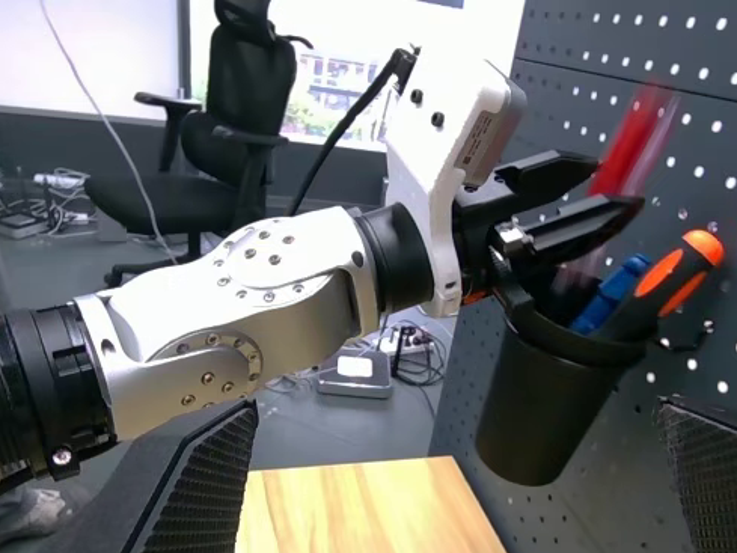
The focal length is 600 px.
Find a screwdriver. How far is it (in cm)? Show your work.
Pixel: (669, 282)
Edges: (612, 339), (714, 237)
Apparent span = √((714 − 612)² + (339 − 237)²) = 144 px
Actual span ≈ 7.1 cm
Distance = focal length × actual span / apparent span = 600 × 7.1 / 144 = 29.6 cm
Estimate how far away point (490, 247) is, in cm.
26.2
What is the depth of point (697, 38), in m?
0.310
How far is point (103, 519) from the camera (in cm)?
6.6
